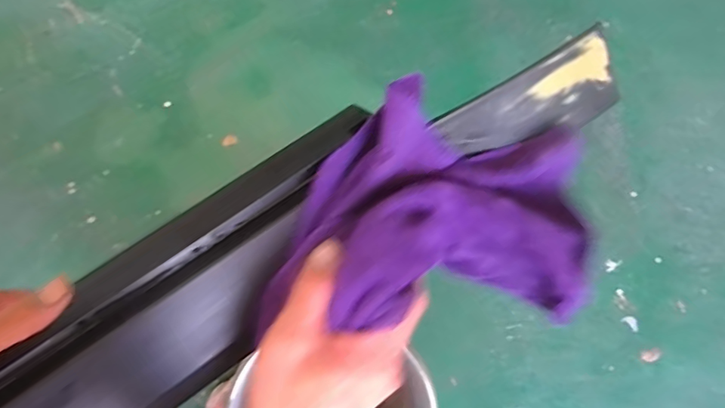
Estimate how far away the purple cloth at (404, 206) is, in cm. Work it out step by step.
Edges: (263, 295), (585, 295)
Real span: about 21.2 cm
Apparent span = 585 - 263 = 322 px
Focal length: about 520 px
Depth = focal length * real span / apparent span = 520 * 21.2 / 322 = 34.2 cm
